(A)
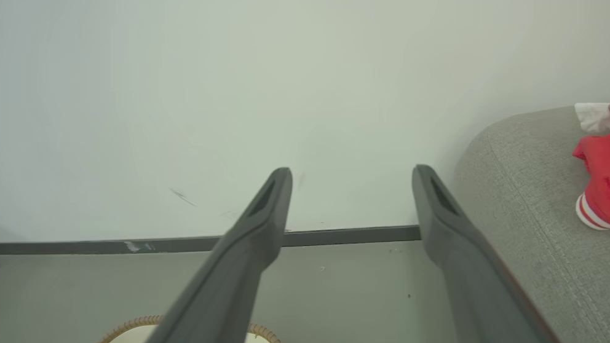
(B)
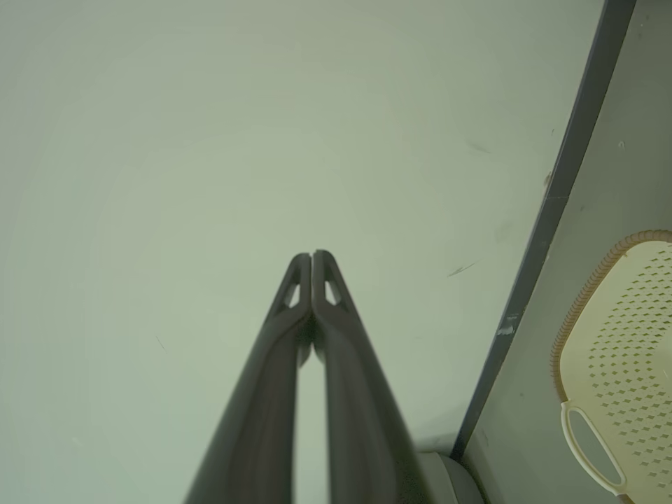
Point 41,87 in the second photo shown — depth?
38.7 centimeters.

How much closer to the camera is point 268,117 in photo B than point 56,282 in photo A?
28.5 centimeters.

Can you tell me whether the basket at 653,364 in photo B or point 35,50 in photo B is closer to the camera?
Point 35,50 in photo B.

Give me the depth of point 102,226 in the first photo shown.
74.0 centimeters.

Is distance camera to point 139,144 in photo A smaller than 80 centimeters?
Yes.

